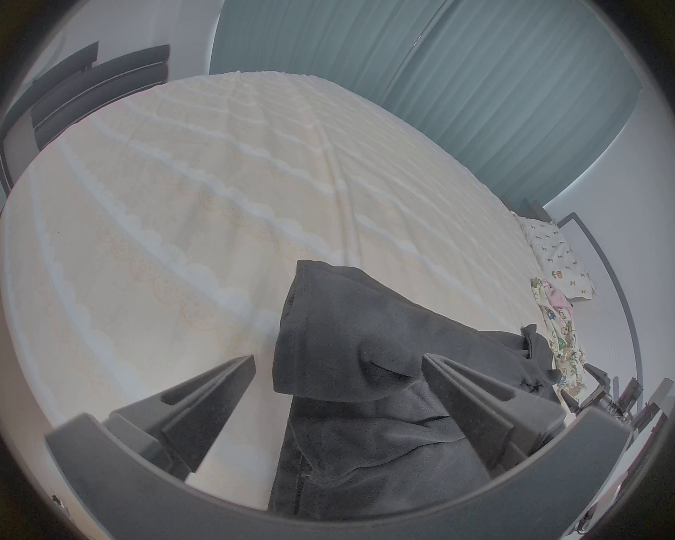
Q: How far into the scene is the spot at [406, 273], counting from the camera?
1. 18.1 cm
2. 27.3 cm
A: 1. 18.1 cm
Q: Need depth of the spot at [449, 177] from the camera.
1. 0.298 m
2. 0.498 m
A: 2. 0.498 m
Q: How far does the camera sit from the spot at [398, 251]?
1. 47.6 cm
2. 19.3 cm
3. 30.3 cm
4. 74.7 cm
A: 2. 19.3 cm
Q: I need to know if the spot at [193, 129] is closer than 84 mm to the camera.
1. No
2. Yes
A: 1. No
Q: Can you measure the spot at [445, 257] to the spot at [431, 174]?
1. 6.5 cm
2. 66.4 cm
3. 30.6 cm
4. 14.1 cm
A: 3. 30.6 cm
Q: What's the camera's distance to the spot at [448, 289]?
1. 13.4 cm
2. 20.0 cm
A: 2. 20.0 cm
